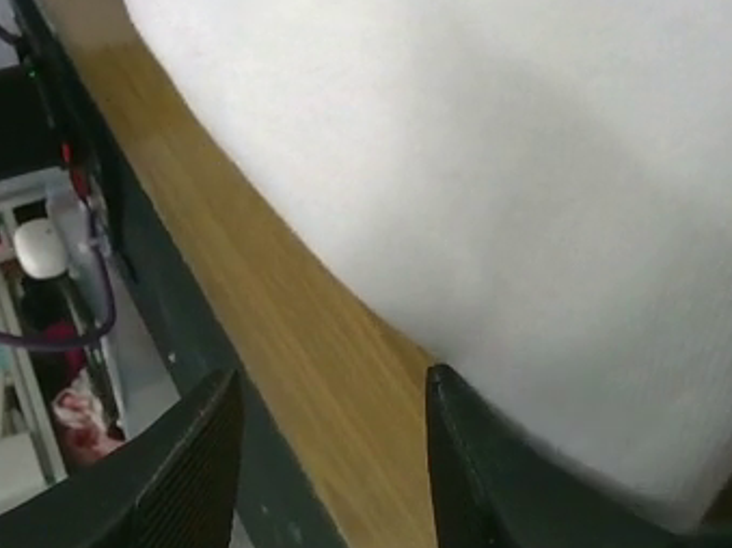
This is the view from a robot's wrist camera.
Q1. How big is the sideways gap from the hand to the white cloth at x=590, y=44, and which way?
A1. Roughly 0.029 metres to the right for the white cloth at x=590, y=44.

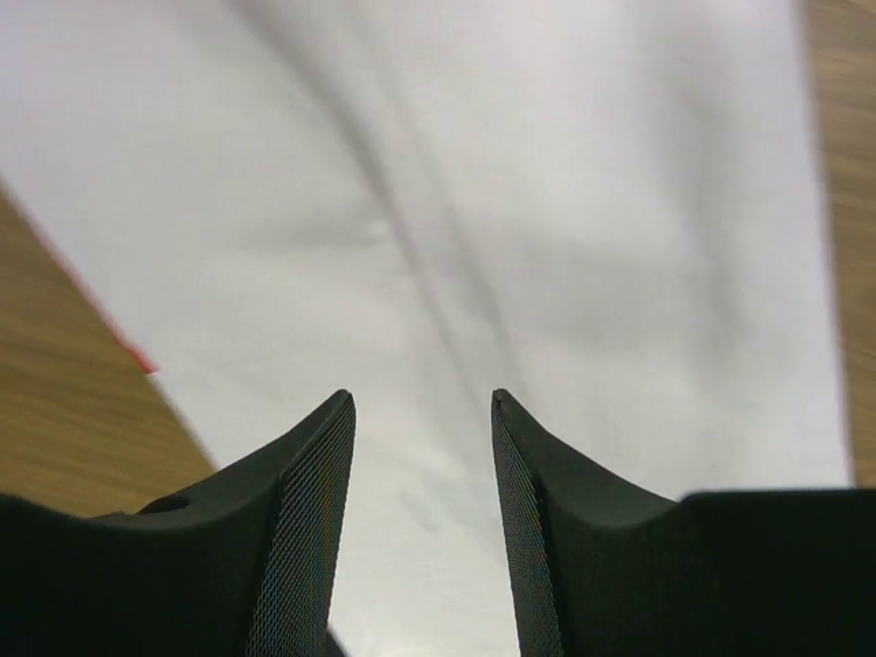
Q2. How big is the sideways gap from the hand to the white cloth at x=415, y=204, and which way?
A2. Roughly 0.002 metres to the left for the white cloth at x=415, y=204.

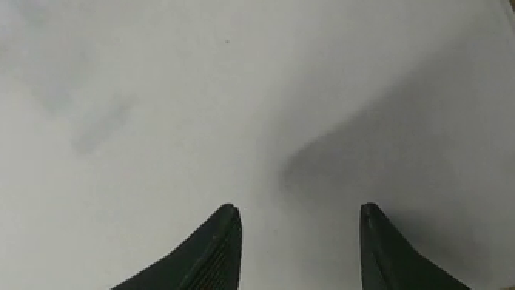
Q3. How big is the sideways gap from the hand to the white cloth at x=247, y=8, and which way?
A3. Roughly 0.013 metres to the left for the white cloth at x=247, y=8.

